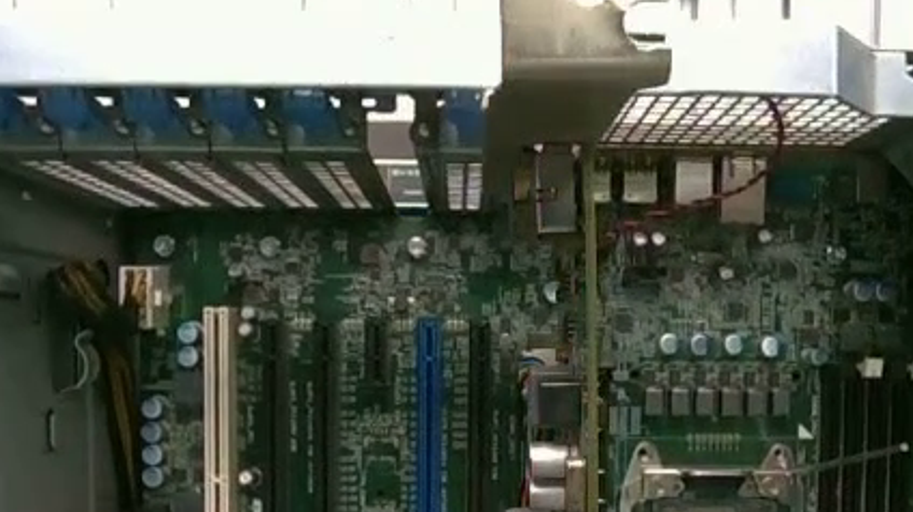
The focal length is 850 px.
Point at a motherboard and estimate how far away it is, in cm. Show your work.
Position in the image: (362, 381)
Opposite edges: (142, 474), (906, 417)
Apparent size = sqrt((906 - 142)**2 + (474 - 417)**2) = 766 px
Physical size ~ 30.6 cm
Depth = focal length * physical size / apparent size = 850 * 30.6 / 766 = 34.0 cm
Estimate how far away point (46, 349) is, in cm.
27.7
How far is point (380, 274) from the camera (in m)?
0.339
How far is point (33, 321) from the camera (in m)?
0.269
